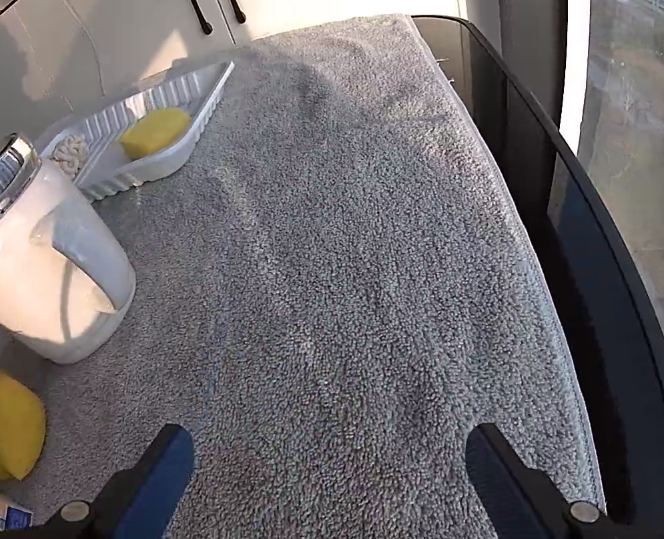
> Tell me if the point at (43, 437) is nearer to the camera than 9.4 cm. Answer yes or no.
no
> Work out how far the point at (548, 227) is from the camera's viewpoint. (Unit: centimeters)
20.0 cm
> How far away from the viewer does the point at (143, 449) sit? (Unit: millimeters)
160 mm
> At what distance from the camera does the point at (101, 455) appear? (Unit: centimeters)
16.2 cm
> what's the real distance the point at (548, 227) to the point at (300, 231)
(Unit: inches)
5.4 in
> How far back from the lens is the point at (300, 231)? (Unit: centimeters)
22.9 cm
